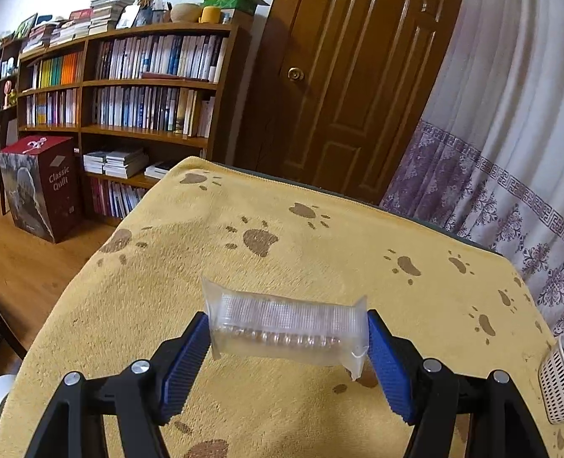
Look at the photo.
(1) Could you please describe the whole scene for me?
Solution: A black two-fingered gripper holds a clear, crinkled plastic packet above a surface covered with yellow fabric that has brown paw prints on it. Behind it are a wooden bookcase full of books, a brown paneled door and a pale curtain with a purple floral pattern. A dark red box sits on the wooden floor to the left.
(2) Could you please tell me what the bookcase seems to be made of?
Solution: Brown wood
(3) Give me the range from the camera to the point at x=286, y=326. Answer in m. Tell me briefly.
Solution: Looks like 0.107 meters.
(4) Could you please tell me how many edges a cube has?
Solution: Twelve edges
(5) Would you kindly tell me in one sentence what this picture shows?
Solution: The picture shows a robotic gripper holding a transparent packet over a paw-print cloth in a room with a bookcase, a door and a curtain.
(6) Tell me the distance from the viewpoint to the yellow blanket at x=247, y=264. Answer in m. Tell me briefly.
Solution: Its depth is about 0.269 meters.
